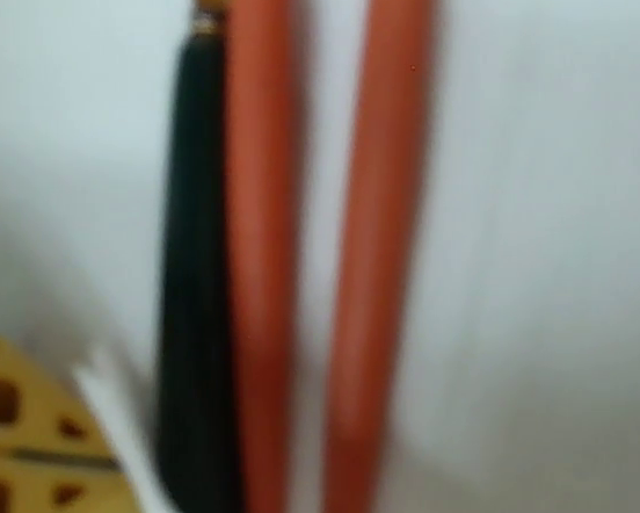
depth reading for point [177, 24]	4.5 inches
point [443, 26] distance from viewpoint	3.5 inches
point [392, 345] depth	3.9 inches
